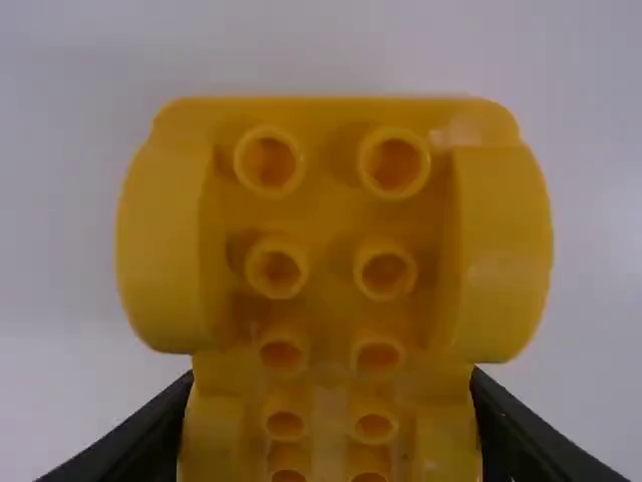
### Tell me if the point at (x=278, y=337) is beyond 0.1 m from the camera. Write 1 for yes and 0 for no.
0

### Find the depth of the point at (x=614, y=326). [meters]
~0.150 m

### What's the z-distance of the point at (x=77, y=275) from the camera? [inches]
~5.9 in

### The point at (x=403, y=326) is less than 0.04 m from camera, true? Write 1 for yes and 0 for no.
0

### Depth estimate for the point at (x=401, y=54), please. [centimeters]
~12.5 cm

